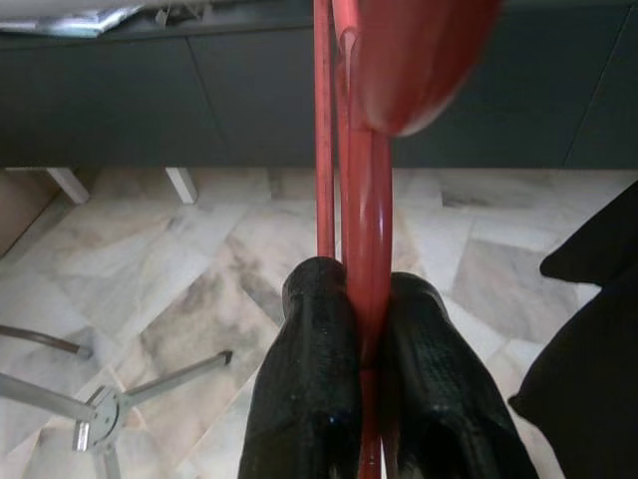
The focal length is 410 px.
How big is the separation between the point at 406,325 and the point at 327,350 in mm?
15

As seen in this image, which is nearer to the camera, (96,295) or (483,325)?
(483,325)

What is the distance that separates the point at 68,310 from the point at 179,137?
551mm

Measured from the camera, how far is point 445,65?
0.061 m

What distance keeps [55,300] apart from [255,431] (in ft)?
4.099

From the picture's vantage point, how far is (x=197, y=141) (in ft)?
3.154

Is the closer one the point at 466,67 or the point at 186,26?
the point at 466,67

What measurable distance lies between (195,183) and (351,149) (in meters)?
1.327

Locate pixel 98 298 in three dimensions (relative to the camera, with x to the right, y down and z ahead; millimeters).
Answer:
(-591, 156, 1070)

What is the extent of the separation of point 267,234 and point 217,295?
225mm

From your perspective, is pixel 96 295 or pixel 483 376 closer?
pixel 483 376

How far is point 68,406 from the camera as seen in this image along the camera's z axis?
1.659ft

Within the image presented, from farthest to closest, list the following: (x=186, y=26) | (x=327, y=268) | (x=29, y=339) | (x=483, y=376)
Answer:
1. (x=29, y=339)
2. (x=186, y=26)
3. (x=327, y=268)
4. (x=483, y=376)

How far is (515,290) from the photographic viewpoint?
936 millimetres

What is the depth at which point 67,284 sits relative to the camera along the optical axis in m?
1.113

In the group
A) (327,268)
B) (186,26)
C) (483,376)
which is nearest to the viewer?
(483,376)

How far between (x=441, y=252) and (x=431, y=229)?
8.3 cm

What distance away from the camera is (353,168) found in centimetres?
7.2

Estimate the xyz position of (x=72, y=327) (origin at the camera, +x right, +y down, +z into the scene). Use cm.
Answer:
(-63.1, 22.3, 102.1)

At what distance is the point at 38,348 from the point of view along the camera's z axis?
3.256 feet

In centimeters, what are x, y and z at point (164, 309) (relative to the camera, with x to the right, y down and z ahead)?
(-39.4, 17.7, 102.2)

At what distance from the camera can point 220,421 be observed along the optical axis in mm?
830

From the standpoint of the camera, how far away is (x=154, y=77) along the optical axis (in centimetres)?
85.4
